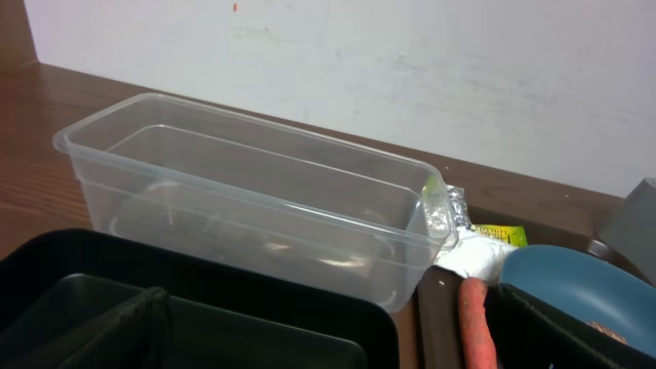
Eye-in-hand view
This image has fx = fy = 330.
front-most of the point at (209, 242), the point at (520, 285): The point at (209, 242).
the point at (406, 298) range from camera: 285 millimeters.
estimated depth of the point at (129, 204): 267 millimeters.
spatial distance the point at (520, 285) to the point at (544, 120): 369 millimeters.
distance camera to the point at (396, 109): 588 millimeters.
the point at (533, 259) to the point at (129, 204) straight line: 387 millimeters.
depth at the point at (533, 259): 344 millimeters.
